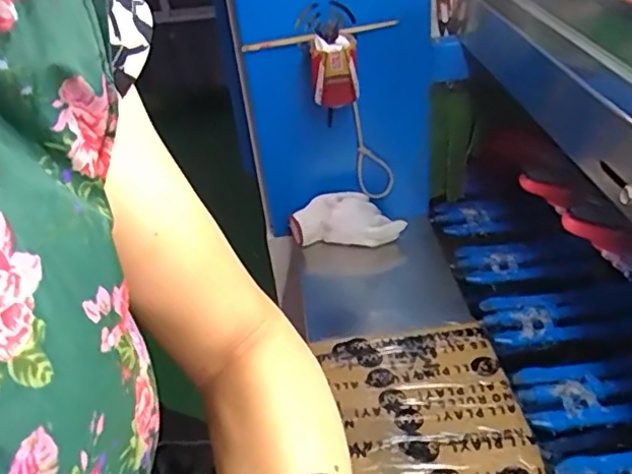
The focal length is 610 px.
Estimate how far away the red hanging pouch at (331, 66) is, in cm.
86.7
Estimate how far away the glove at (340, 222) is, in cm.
101.1
